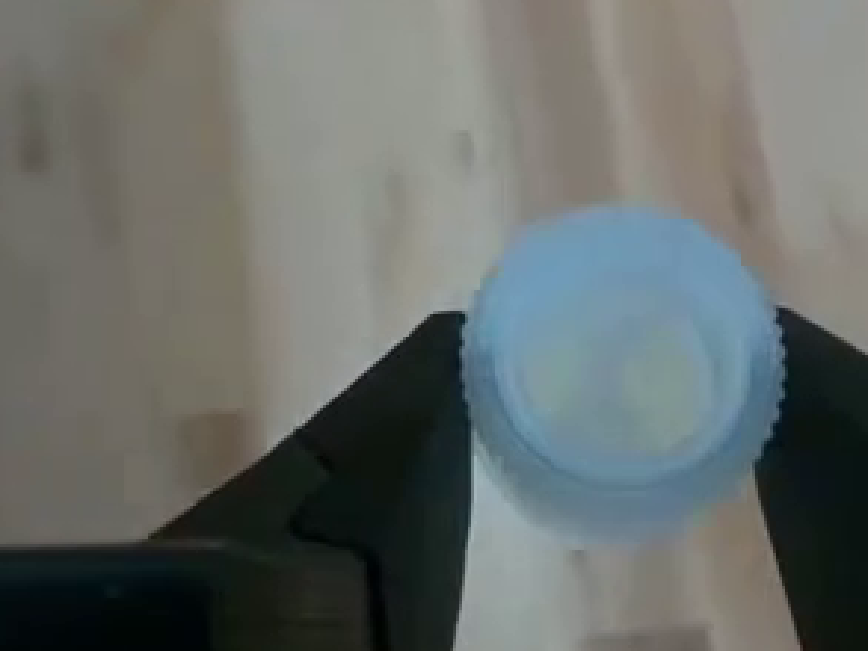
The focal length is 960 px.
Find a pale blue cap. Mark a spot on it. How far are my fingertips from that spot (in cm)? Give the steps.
Where the fingertips would meet: at (602, 364), depth ≈ 11.0 cm
Pale blue cap: at (623, 377), depth ≈ 8.6 cm
Ahead = object depth − fingertip depth = 8.6 − 11.0 = -2.4 cm
Right of the fingertips ≈ 0.0 cm
Down from the fingertips ≈ -0.3 cm
Straight-line distance = √(ahead² + right² + down²) = √((-2.4)² + 0.0² + (-0.3)²) = 2.4 cm
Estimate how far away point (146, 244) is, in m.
0.338
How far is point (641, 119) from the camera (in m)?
0.313
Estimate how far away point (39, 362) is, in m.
0.337
